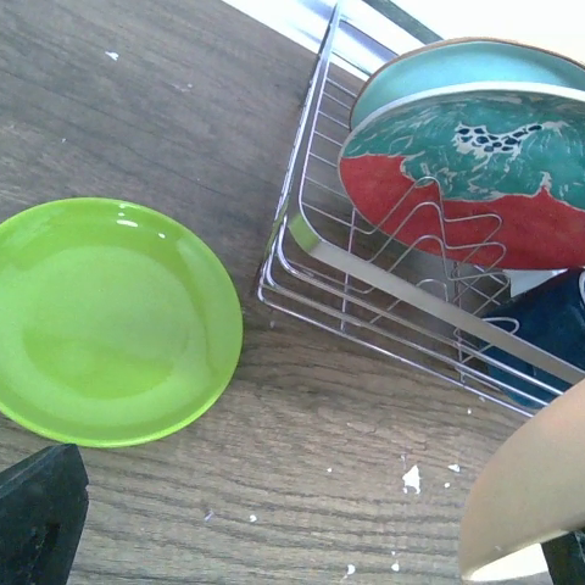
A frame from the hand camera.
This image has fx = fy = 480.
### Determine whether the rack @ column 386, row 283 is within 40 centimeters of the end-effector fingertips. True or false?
true

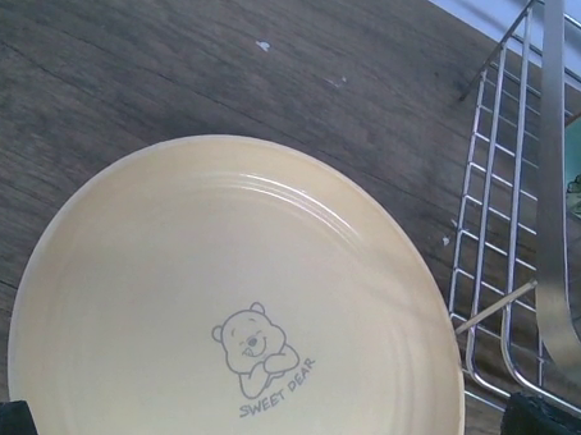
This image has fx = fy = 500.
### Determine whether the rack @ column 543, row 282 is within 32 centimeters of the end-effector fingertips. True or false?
true

